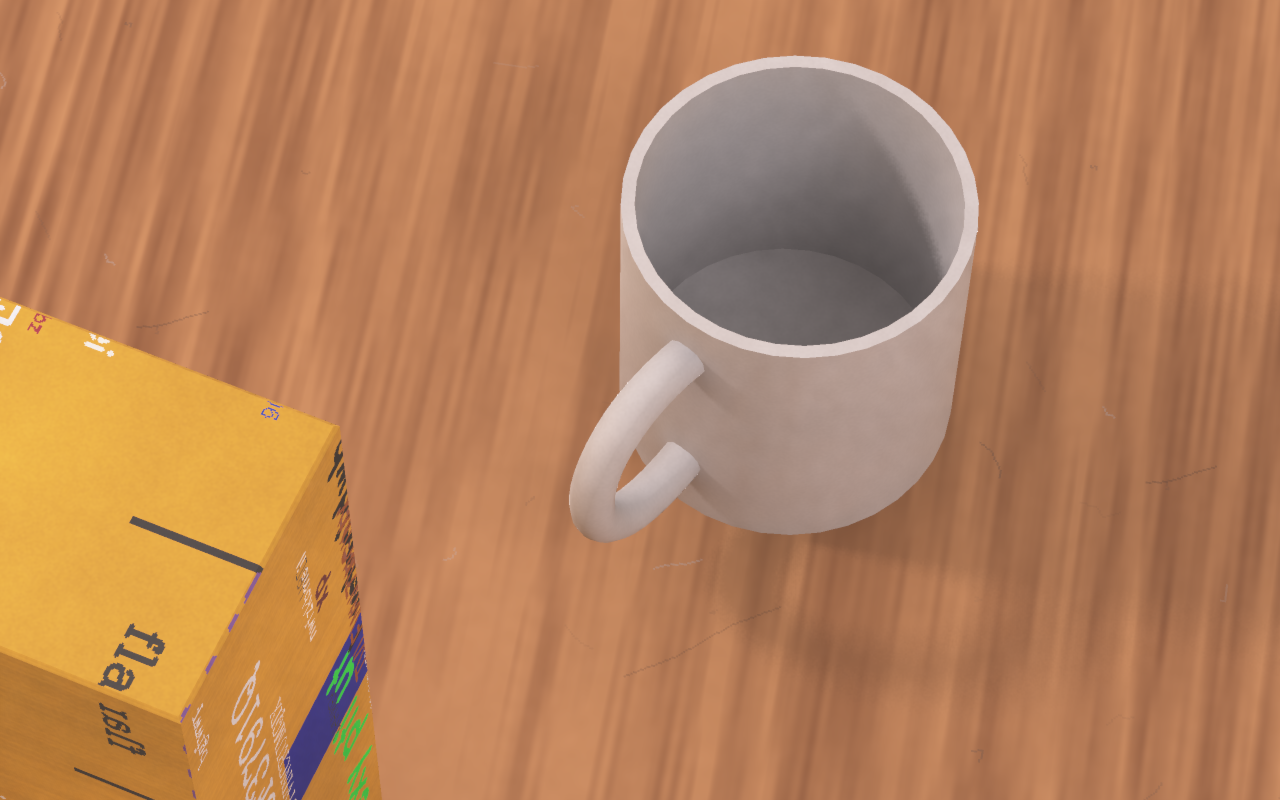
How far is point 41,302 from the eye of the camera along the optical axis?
974 mm

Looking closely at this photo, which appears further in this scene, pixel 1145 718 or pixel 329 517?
pixel 1145 718

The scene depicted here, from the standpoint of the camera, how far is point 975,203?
0.895 m

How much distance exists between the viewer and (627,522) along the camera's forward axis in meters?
0.912

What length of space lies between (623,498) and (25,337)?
21.1cm

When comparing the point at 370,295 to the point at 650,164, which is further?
the point at 370,295

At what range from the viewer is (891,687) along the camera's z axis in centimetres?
92.6

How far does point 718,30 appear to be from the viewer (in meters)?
1.014

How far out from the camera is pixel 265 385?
963 millimetres

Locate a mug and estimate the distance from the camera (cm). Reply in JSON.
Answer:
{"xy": [785, 257], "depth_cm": 97.7}

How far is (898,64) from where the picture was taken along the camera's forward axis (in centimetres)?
101.0

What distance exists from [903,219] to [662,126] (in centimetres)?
7.2

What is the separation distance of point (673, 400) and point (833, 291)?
75 mm

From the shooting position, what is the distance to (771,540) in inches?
37.16

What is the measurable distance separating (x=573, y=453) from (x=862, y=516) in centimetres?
6.9

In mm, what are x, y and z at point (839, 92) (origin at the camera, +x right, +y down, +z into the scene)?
(44, -68, 918)

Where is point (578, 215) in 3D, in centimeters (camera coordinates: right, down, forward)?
(-1.5, -4.4, 98.7)
